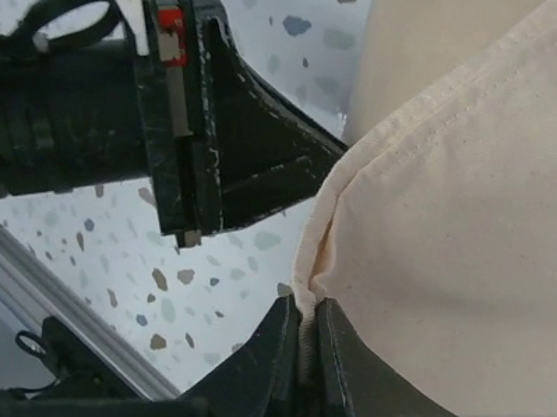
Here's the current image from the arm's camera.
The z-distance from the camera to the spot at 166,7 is 19.0 centimetres.
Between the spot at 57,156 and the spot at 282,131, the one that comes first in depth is the spot at 57,156.
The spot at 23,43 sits 20.0 centimetres from the camera.
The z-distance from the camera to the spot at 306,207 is 36.2 centimetres.
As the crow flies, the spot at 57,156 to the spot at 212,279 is 24.1 centimetres.
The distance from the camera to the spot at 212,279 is 43.4 centimetres.
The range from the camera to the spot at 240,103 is 22.0 centimetres.
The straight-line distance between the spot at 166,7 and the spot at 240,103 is 4.6 centimetres.
